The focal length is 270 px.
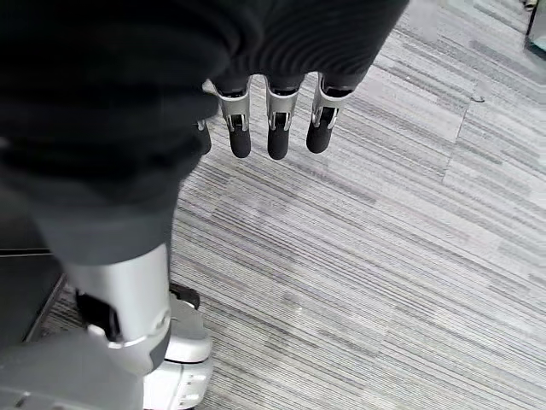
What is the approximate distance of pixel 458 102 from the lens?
0.640 meters

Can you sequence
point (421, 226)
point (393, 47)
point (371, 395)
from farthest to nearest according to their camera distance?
point (393, 47) → point (421, 226) → point (371, 395)

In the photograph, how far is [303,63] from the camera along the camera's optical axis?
8.3 centimetres

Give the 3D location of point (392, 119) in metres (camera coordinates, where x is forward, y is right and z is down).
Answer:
(0.620, 0.305, -0.231)

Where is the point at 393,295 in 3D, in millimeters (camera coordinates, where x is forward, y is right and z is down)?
(558, 278, 157)

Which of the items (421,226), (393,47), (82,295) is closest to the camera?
(82,295)

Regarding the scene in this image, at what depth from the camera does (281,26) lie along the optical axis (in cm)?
6.7

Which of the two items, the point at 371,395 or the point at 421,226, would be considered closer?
the point at 371,395

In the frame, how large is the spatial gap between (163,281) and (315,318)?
1.646 ft

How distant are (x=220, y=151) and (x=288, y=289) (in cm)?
32.5

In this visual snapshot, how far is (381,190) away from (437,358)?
1.183 ft

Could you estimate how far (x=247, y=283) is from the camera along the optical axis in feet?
1.787

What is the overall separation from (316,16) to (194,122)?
4.0 cm

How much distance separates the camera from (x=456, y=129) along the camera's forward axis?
629mm

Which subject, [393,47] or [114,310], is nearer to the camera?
[114,310]

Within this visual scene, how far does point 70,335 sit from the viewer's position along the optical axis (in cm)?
15.6

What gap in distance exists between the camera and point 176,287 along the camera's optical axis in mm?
516

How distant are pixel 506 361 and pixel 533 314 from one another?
12.2 centimetres

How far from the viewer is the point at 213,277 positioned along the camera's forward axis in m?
0.545

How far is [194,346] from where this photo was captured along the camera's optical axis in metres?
0.266

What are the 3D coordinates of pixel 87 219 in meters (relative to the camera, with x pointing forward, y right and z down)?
(0.061, -0.039, 0.000)

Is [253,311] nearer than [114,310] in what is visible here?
No

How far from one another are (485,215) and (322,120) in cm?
65.8
